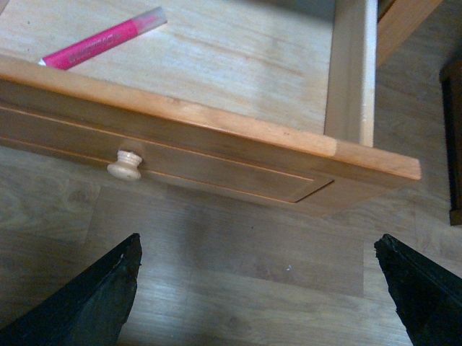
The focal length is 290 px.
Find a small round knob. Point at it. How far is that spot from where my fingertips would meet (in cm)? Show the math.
Where the fingertips would meet: at (253, 241), depth: about 10.0 cm
Small round knob: at (124, 169), depth: about 20.8 cm
Ahead = object depth - fingertip depth = 20.8 - 10.0 = 10.8 cm
Right of the fingertips: about -8.5 cm
Down from the fingertips: about -2.7 cm
Total distance = sqrt(ahead^2 + right^2 + down^2) = sqrt(10.8^2 + (-8.5)^2 + (-2.7)^2) = 14.0 cm
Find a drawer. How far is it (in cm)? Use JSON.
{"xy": [242, 100], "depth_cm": 28.9}
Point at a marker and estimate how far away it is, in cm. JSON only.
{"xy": [74, 54], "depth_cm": 26.3}
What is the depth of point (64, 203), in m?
0.507
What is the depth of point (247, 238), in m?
0.539
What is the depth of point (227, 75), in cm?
29.5
